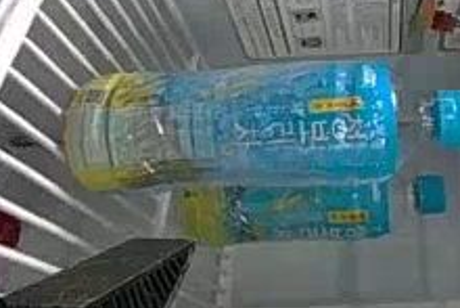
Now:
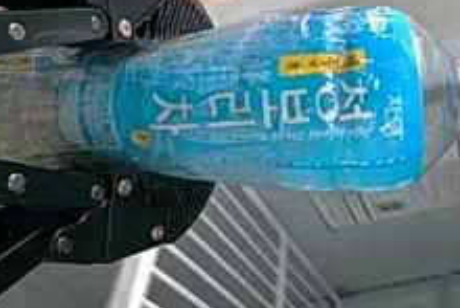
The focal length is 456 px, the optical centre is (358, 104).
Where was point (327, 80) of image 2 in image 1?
moved
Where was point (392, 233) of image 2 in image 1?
hidden
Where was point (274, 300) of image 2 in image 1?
hidden
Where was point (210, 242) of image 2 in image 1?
[111, 19]
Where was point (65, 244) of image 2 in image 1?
on the gripper
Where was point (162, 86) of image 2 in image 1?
moved
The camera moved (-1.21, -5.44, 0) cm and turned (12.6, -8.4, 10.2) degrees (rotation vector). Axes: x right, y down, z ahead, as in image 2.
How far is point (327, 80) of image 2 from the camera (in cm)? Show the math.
In image 1: it moved, so can't triangulate
Depth by eye ≈ 10.7 cm
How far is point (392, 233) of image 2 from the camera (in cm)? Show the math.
In image 1: hidden, so can't triangulate
Depth by eye ≈ 44.3 cm
